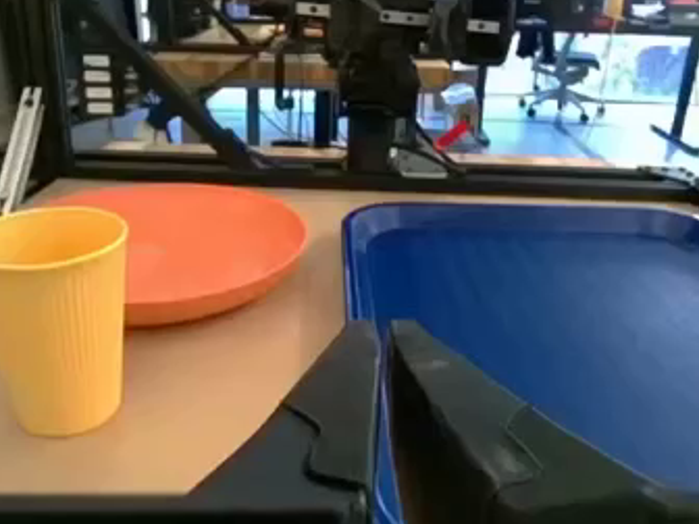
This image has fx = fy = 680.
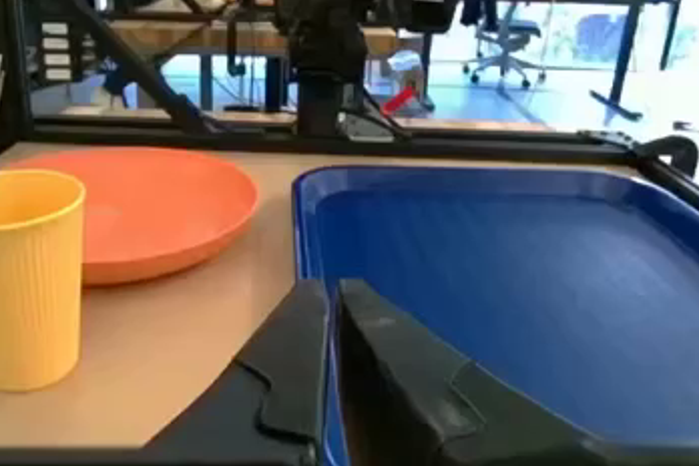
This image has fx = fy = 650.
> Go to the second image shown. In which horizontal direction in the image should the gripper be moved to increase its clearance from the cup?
Right.
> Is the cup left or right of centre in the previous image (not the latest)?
Left.
